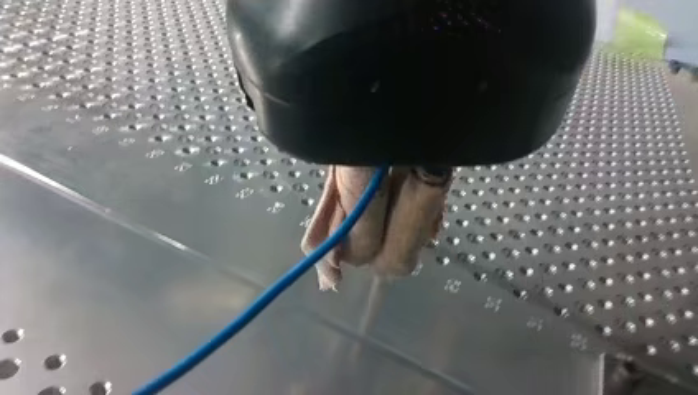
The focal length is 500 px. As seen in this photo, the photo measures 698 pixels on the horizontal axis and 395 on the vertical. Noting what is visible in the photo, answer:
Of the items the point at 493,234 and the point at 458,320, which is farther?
the point at 493,234

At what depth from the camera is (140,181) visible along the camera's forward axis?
26.1 centimetres

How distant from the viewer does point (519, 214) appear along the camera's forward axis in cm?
30.4

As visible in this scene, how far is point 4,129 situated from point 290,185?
0.160m

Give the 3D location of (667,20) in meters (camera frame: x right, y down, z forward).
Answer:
(0.520, -0.320, 0.831)

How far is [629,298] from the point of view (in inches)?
10.13

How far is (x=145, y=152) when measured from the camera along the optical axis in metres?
0.285

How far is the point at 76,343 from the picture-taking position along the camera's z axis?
178 millimetres

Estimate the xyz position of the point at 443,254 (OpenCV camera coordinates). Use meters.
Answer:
(0.046, 0.021, 0.259)

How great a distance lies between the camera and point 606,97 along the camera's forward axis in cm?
52.4

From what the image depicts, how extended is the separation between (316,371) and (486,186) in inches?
7.31

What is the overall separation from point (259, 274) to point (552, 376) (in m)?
0.131

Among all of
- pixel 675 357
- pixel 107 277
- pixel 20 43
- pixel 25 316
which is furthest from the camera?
pixel 20 43

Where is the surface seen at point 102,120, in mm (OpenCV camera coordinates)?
(-152, -56, 303)

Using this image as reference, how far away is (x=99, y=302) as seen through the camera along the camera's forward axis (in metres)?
0.194

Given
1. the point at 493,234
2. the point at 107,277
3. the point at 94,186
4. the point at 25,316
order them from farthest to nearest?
the point at 493,234, the point at 94,186, the point at 107,277, the point at 25,316

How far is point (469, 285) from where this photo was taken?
242 millimetres

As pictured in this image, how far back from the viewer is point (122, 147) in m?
0.283

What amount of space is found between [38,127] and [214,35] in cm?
21.7

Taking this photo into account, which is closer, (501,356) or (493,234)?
(501,356)

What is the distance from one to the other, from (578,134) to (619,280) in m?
0.197

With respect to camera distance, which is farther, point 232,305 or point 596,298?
point 596,298

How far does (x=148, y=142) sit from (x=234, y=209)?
0.079m
